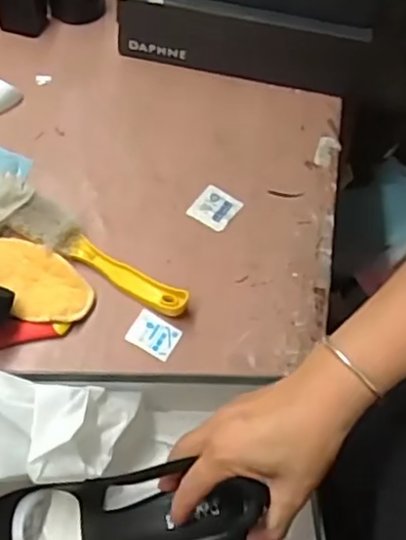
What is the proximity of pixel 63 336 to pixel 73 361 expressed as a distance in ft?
0.080

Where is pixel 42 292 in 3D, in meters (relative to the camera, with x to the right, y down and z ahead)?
(-0.157, 0.022, 0.626)

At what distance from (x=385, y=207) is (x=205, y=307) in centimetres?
53.1

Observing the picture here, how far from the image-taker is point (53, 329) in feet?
2.009

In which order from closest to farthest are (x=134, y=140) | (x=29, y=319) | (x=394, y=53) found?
(x=29, y=319)
(x=134, y=140)
(x=394, y=53)

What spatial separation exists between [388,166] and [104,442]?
2.455 feet

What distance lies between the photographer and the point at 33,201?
64.2 cm

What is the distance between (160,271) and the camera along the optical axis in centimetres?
65.8

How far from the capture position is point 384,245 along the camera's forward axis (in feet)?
3.523

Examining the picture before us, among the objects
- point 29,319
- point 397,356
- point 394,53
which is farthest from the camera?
point 394,53

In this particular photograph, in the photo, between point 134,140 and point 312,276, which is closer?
point 312,276

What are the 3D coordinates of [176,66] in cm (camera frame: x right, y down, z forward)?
(-3.4, -25.7, 80.0)

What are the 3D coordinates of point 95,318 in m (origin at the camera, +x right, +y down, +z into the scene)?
(-0.105, 0.046, 0.628)

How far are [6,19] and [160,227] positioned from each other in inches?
13.97

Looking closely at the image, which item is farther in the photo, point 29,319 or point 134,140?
point 134,140

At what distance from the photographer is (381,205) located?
42.15 inches

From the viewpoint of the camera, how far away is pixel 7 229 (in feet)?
2.129

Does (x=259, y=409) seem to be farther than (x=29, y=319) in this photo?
No

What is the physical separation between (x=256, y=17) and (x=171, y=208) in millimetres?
251

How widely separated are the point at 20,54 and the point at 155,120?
196mm

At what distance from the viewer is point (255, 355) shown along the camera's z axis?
63.1 centimetres

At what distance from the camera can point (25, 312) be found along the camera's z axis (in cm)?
61.6

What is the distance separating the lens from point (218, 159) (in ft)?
2.484
